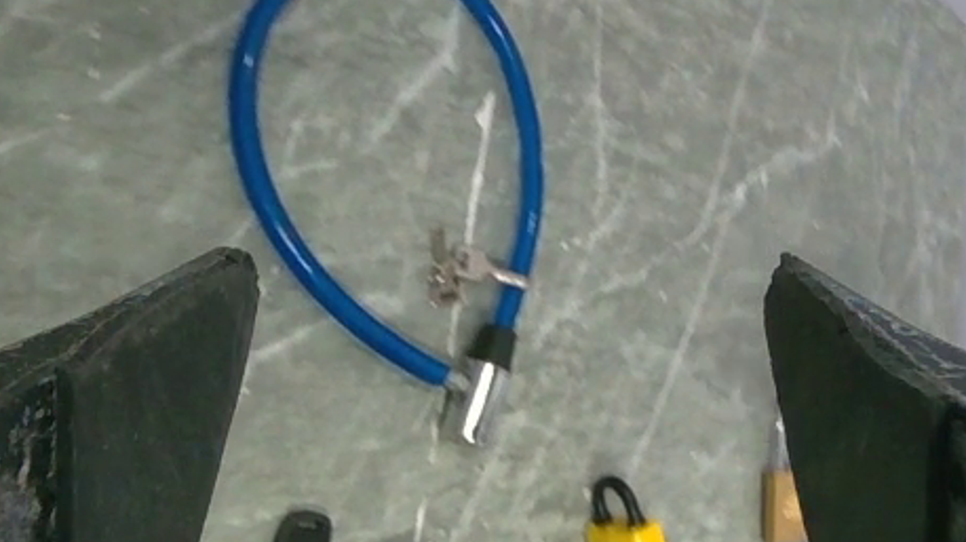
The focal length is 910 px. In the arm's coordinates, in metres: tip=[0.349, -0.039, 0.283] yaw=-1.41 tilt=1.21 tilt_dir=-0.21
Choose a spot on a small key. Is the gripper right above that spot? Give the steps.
Small key: at (300, 540)
Going straight down, the gripper lands at: (41, 291)
Error right in the image ~ 0.114 m
Error up in the image ~ -0.106 m
Image right, in the arm's axes = (cos(yaw), sin(yaw)) = (cos(-1.41), sin(-1.41)) = (0.160, -0.987)
Image up, in the arm's axes = (-sin(yaw), cos(yaw)) = (0.987, 0.160)
Move = error right * image right + error up * image up = 0.114 * (0.160, -0.987) + (-0.106) * (0.987, 0.160) = (-0.086, -0.129) m
New position = tip + move = (0.349, -0.039) + (-0.086, -0.129) = (0.263, -0.168) m
Distance to move = sqrt((-0.086)**2 + (-0.129)**2) = 0.155 m
Lined up (within 0.02 m)? 0.155 >= 0.02, so no
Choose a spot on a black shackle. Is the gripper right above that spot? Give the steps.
Black shackle: at (610, 484)
Going straight down, the gripper lands at: (41, 291)
Error right in the image ~ 0.311 m
Error up in the image ~ -0.102 m
Image right, in the arm's axes = (cos(yaw), sin(yaw)) = (cos(-1.41), sin(-1.41)) = (0.160, -0.987)
Image up, in the arm's axes = (-sin(yaw), cos(yaw)) = (0.987, 0.160)
Move = error right * image right + error up * image up = 0.311 * (0.160, -0.987) + (-0.102) * (0.987, 0.160) = (-0.051, -0.323) m
New position = tip + move = (0.349, -0.039) + (-0.051, -0.323) = (0.298, -0.362) m
Distance to move = sqrt((-0.051)**2 + (-0.323)**2) = 0.327 m
Lined up (within 0.02 m)? 0.327 >= 0.02, so no
